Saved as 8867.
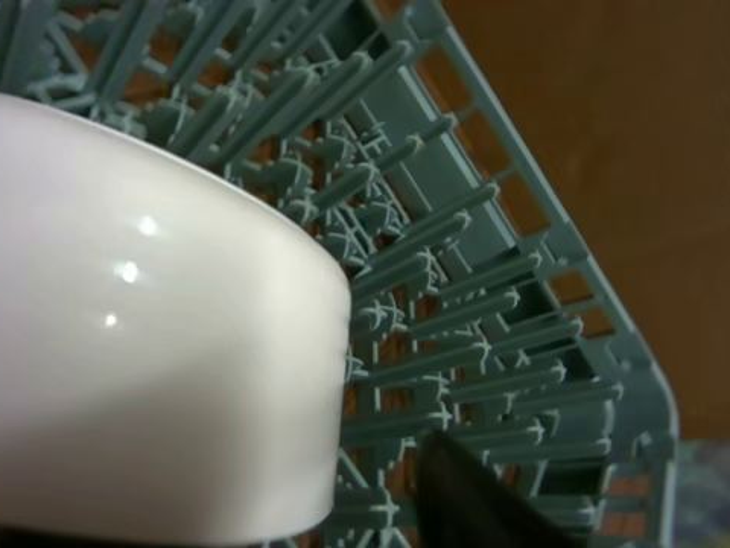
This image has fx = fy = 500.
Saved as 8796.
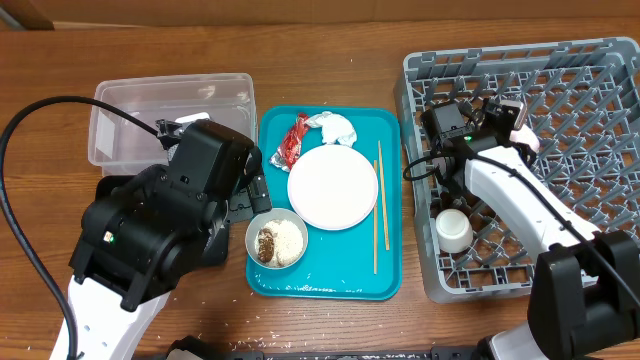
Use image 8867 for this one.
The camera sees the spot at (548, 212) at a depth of 0.347 meters.
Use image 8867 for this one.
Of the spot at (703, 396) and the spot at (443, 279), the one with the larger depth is the spot at (703, 396).
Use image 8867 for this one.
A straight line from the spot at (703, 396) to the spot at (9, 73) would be 0.596 meters long.
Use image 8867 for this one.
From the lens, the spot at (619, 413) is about 0.370 meters away.
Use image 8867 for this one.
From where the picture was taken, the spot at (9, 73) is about 0.201 meters away.
